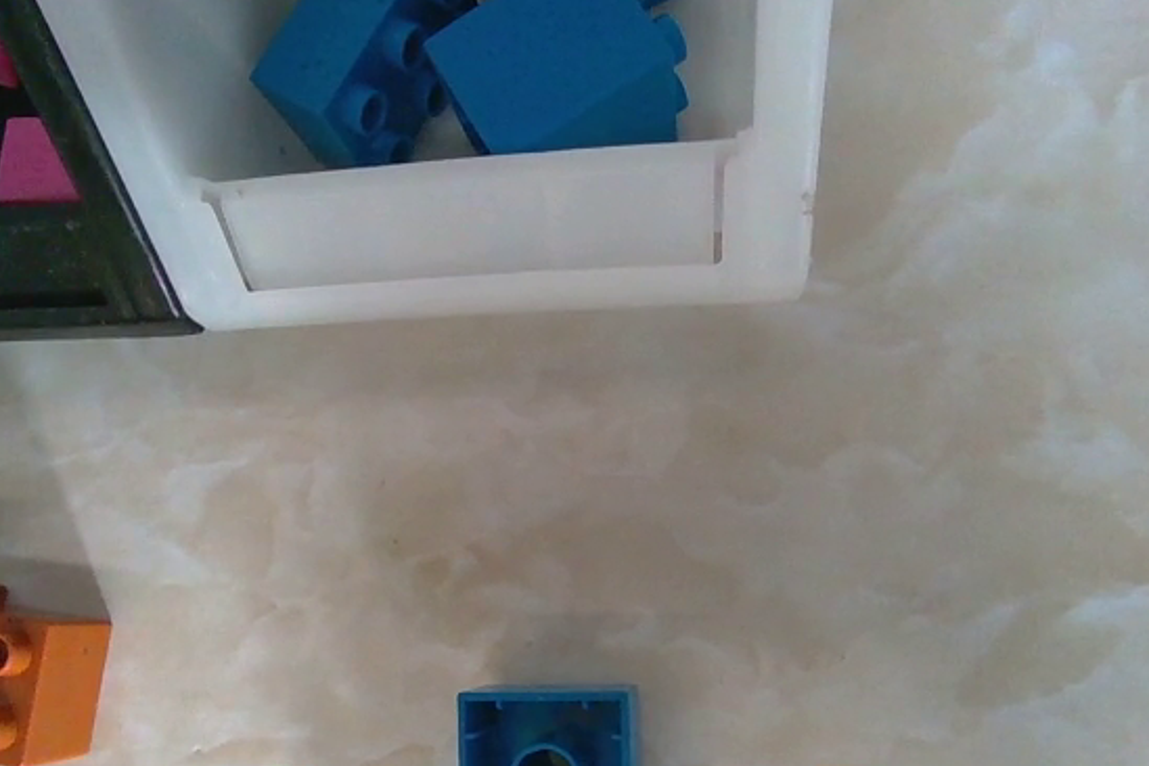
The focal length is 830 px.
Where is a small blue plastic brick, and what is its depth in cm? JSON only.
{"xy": [545, 68], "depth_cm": 15.5}
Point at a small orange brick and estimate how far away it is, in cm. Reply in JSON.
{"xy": [11, 679], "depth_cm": 17.6}
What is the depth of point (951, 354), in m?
0.167
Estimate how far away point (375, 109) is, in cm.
17.1
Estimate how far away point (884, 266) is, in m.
0.172
